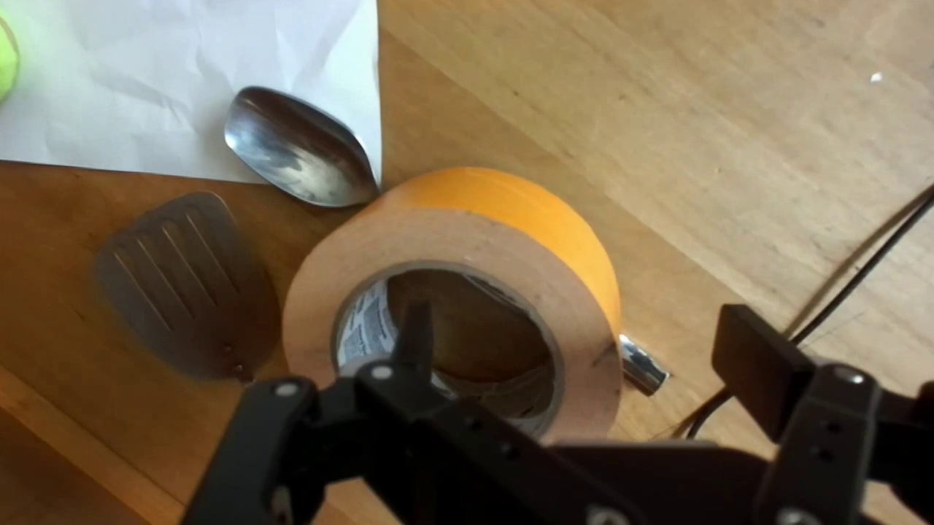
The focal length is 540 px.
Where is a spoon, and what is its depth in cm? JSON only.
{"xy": [300, 149], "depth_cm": 21.6}
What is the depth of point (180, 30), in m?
0.225
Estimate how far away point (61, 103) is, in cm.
24.8
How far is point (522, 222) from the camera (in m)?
0.158
